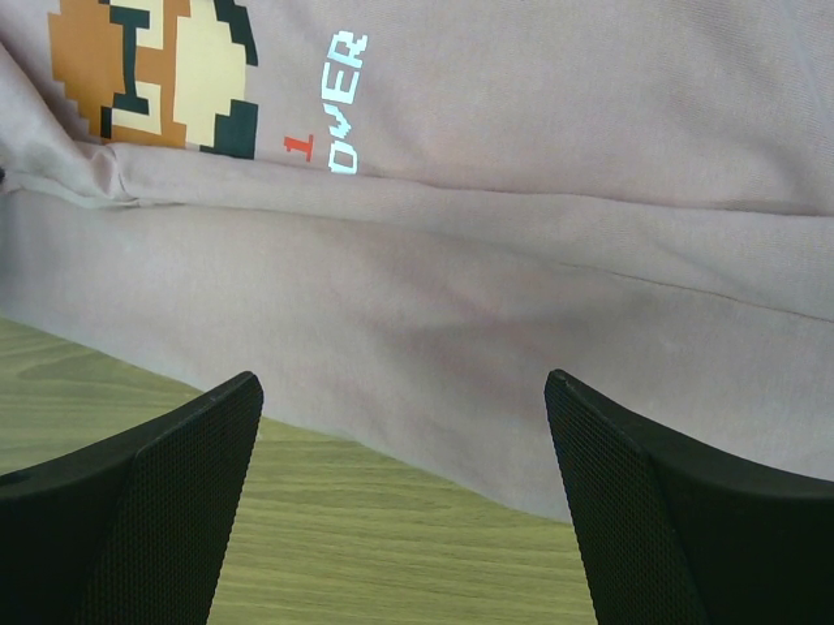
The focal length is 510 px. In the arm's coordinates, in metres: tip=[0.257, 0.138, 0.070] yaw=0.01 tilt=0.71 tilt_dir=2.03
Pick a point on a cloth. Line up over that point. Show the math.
Cloth: at (525, 189)
Where the gripper would land: (455, 332)
Gap right in the picture: about 0.026 m
Gap up in the picture: about 0.055 m
Picture right, in the arm's axes = (cos(yaw), sin(yaw)) = (cos(0.01), sin(0.01)) = (1.000, 0.010)
Picture up, in the arm's axes = (-sin(yaw), cos(yaw)) = (-0.010, 1.000)
Move = gap right * picture right + gap up * picture up = 0.026 * (1.000, 0.010) + 0.055 * (-0.010, 1.000) = (0.025, 0.055) m
Target = tip + move = (0.257, 0.138) + (0.025, 0.055) = (0.282, 0.193) m
Length of the move = sqrt(0.025^2 + 0.055^2) = 0.060 m
Lined up to begin with (within 0.02 m)? 0.060 >= 0.02, so no
